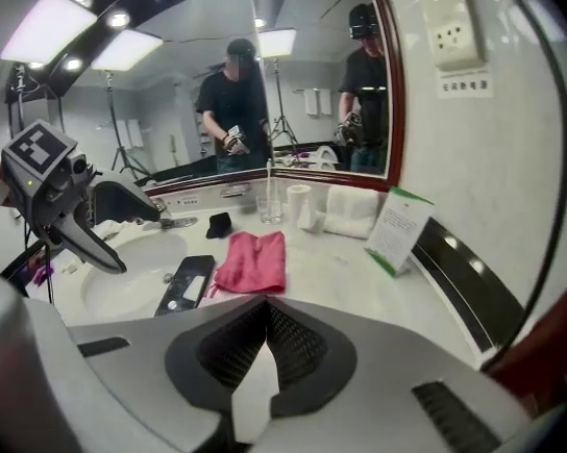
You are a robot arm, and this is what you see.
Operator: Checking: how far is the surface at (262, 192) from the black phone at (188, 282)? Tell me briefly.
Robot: ~394 millimetres
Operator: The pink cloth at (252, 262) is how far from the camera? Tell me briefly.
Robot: 313 millimetres or so.
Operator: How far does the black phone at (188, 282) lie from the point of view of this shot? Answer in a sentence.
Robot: It's about 273 millimetres away.
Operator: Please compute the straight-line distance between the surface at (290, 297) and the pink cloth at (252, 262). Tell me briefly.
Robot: Approximately 104 millimetres.
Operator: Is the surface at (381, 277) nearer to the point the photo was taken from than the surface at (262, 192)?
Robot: yes
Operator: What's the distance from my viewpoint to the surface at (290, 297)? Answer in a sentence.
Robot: It's 256 millimetres away.
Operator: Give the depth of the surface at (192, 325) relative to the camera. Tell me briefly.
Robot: 57 millimetres, roughly.
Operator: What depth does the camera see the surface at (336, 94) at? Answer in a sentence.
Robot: Its depth is about 1779 millimetres.
